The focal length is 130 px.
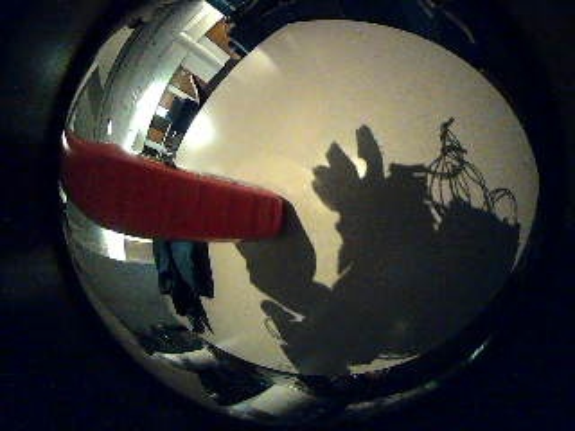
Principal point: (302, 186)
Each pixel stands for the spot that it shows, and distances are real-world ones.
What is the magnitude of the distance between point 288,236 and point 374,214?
0.249 feet

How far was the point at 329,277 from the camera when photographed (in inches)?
3.60

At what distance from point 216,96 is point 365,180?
0.596 meters

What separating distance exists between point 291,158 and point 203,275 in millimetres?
234

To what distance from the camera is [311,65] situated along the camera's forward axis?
0.175 metres

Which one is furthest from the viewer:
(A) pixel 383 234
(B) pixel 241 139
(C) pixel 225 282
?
(B) pixel 241 139

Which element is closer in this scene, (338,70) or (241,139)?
(338,70)

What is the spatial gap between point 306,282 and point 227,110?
0.369 metres

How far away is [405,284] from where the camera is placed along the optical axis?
0.065 meters

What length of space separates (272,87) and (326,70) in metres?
0.101

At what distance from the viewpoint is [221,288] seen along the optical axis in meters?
0.143

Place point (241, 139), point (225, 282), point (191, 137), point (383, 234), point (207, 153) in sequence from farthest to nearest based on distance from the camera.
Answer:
point (191, 137)
point (207, 153)
point (241, 139)
point (225, 282)
point (383, 234)

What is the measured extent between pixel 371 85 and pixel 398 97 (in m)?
0.034

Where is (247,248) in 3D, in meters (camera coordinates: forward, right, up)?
(0.137, -0.068, -0.078)

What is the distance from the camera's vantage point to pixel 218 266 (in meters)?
0.156

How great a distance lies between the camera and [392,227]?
0.269 feet

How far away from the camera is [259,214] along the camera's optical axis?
0.090 m

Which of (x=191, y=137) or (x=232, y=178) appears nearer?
(x=232, y=178)

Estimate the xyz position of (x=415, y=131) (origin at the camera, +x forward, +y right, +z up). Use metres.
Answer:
(0.088, 0.091, 0.040)

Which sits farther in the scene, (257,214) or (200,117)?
(200,117)

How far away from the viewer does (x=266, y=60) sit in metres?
0.280

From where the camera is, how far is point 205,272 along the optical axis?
160mm

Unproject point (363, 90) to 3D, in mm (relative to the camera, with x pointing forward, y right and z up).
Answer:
(120, 61, 95)
